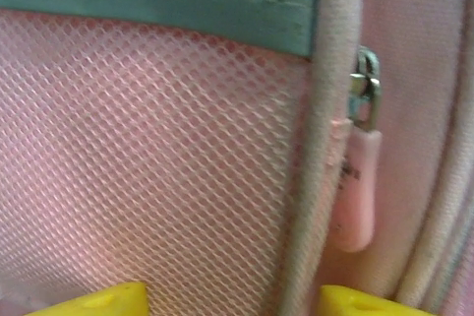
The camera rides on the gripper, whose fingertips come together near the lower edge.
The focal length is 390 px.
### wrist view, fingers at the large soft pink backpack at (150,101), up or down?
up

### From the wrist cam's point of view, where is the narrow grey-green strip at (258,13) relative to the gripper's aim, horizontally and vertically? (Unit: mm) Use signs: + is right and down.
[+4, -65]

### how much left or right till im lined up with the large soft pink backpack
(Unit: mm) Positive means right.
-17

### Tell me how much farther the gripper must advance to line up with the large soft pink backpack. (Unit: mm)
10

### How far past the fingertips, in the pointing direction, is the narrow grey-green strip? (Unit: mm)
7

